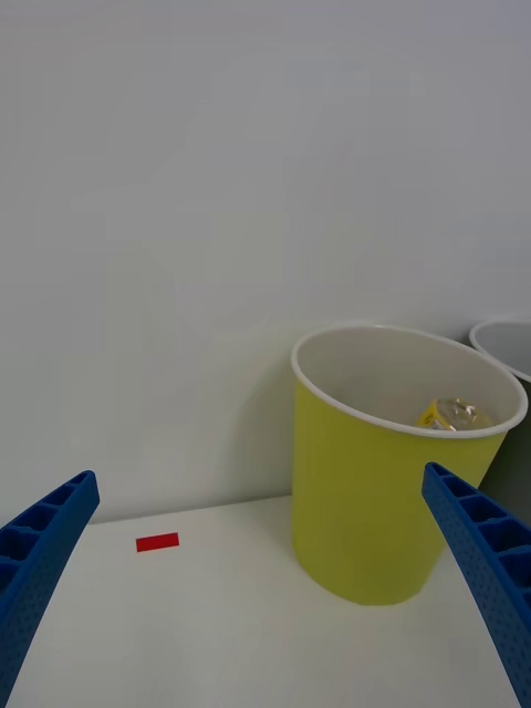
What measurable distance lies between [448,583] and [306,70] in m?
0.522

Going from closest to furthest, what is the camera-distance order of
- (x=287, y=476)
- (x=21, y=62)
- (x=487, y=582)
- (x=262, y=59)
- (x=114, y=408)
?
1. (x=487, y=582)
2. (x=21, y=62)
3. (x=262, y=59)
4. (x=114, y=408)
5. (x=287, y=476)

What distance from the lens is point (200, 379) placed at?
0.463 metres

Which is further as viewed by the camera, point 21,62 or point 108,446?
point 108,446

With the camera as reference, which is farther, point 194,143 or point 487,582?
point 194,143

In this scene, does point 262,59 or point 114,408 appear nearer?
point 262,59

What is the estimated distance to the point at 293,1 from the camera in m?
0.348

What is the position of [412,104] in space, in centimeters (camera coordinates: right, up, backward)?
(14.0, 23.9, -40.9)

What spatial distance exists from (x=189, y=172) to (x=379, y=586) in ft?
1.385

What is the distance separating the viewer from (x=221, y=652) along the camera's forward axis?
1.247ft

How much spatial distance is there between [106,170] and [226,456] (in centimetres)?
32.8

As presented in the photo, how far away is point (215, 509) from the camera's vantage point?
1.735 ft

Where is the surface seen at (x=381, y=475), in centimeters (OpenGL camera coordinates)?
(9.3, -9.4, -34.3)

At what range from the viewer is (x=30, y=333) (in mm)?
393

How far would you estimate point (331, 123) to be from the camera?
1.289 feet

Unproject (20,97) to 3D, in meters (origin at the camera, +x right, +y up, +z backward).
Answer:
(-0.180, 0.191, -0.318)

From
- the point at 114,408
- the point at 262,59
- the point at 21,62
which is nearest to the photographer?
the point at 21,62

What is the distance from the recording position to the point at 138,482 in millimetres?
502

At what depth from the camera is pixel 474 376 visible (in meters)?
0.439

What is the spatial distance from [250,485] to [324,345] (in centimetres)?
20.9

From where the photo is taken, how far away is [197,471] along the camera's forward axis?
51.7 cm

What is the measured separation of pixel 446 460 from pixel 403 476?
0.034 m

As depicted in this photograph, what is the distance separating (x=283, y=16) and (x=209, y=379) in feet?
1.089
